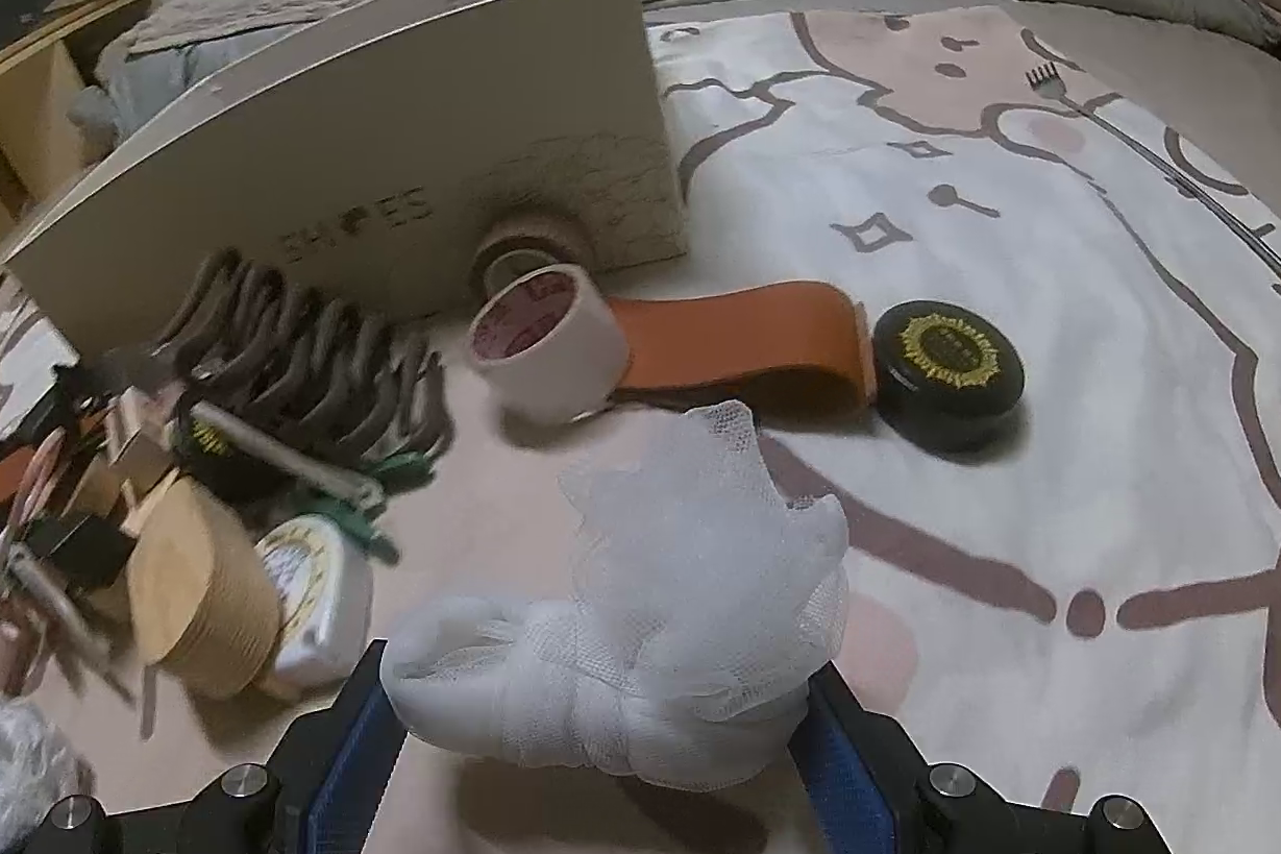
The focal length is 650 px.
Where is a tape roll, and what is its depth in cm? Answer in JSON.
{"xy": [548, 344], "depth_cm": 17.2}
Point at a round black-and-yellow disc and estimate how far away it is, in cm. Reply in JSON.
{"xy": [947, 373], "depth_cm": 15.7}
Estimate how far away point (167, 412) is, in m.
0.229
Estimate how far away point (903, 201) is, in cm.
23.6
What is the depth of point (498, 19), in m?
0.160
